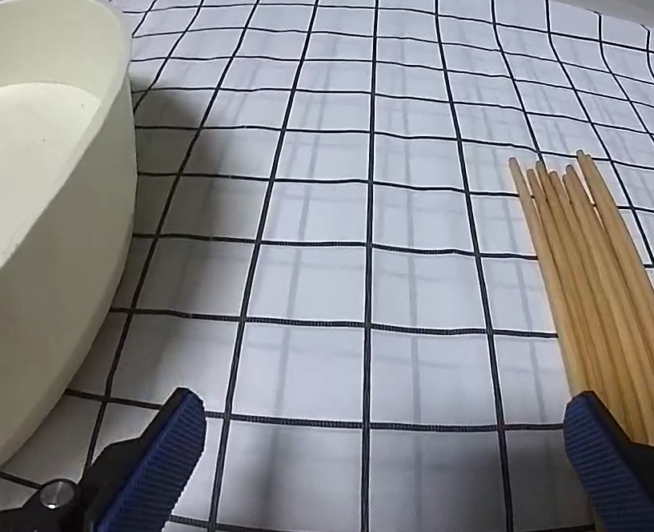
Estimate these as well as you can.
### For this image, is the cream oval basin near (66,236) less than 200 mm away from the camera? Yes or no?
Yes.

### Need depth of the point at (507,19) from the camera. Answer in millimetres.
333 mm.

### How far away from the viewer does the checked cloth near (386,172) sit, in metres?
0.232 m.

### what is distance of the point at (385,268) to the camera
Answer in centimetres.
19.7 cm.

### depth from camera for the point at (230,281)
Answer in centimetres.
19.3 cm.

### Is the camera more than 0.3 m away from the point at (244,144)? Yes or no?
No.

